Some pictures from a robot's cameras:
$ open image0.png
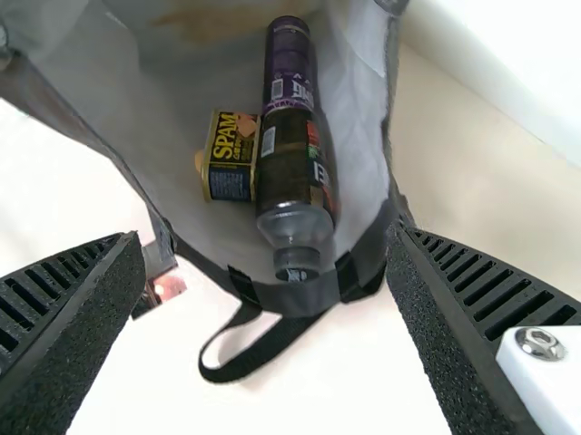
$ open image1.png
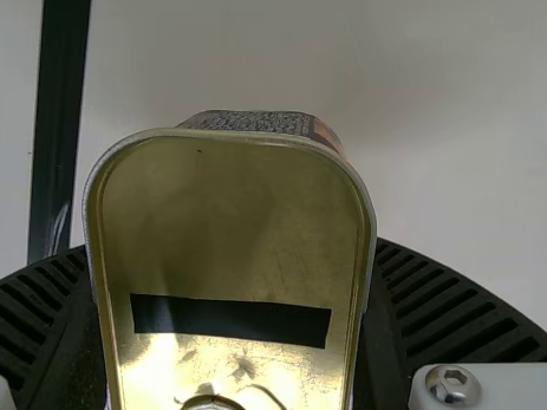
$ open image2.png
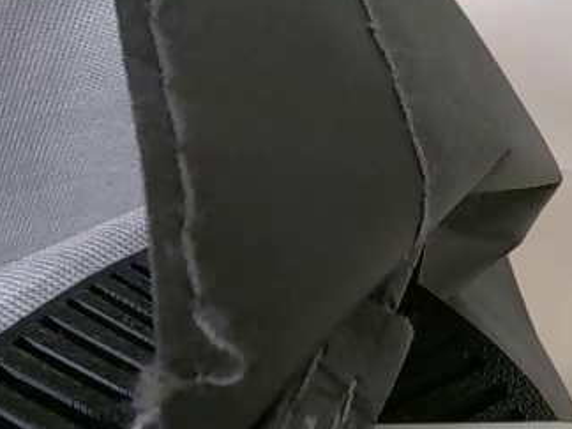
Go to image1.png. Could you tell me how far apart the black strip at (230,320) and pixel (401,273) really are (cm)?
3.8 centimeters
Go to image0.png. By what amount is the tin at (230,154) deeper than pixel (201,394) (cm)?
4.7 centimeters
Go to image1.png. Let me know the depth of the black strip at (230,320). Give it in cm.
9.4 centimeters
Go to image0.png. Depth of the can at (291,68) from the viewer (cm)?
38.2 centimeters
